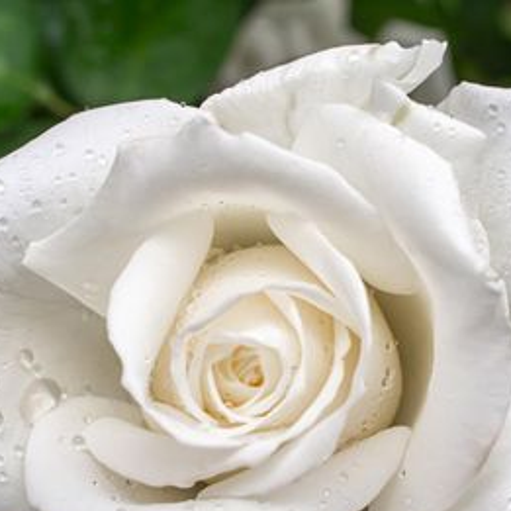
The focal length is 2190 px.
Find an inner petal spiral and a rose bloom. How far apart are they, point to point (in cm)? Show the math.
Inner petal spiral: pixel (271, 349), depth: about 27.2 cm
Rose bloom: pixel (269, 365), depth: about 27.4 cm
Gap across the image: about 0.2 cm
Depth gap = 27.4 - 27.2 = 0.2 cm
Total distance = sqrt(gap across the image^2 + depth gap^2) = sqrt(0.2^2 + 0.2^2) = 0.3 cm
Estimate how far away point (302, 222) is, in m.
0.271
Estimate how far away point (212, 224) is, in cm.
27.8
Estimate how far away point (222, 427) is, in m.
0.274
